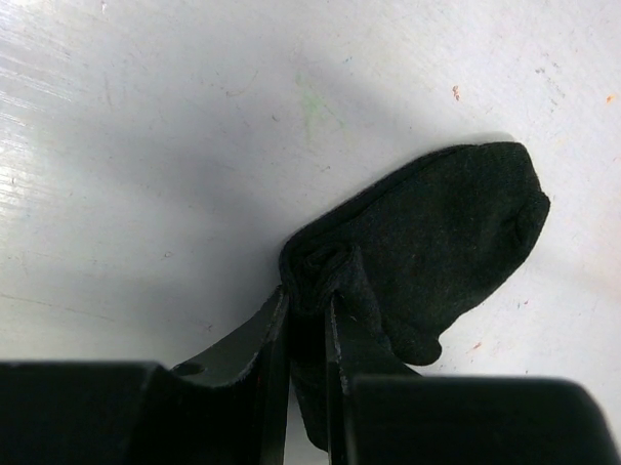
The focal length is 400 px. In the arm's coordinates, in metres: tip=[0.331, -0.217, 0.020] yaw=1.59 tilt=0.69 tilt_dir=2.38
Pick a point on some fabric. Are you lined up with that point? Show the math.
Fabric: pixel (415, 250)
Where the gripper would land if lowered vertically: (310, 296)
Gap right in the image: about 0.052 m
Gap up in the image: about 0.006 m
Image right, in the arm's axes = (cos(yaw), sin(yaw)) = (cos(1.59), sin(1.59)) = (-0.019, 1.000)
Image up, in the arm's axes = (-sin(yaw), cos(yaw)) = (-1.000, -0.019)
Move = gap right * image right + gap up * image up = 0.052 * (-0.019, 1.000) + 0.006 * (-1.000, -0.019) = (-0.007, 0.052) m
New position = tip + move = (0.331, -0.217) + (-0.007, 0.052) = (0.324, -0.165) m
Distance to move = sqrt((-0.007)^2 + 0.052^2) = 0.052 m
Lined up (within 0.02 m)? 0.052 >= 0.02, so no
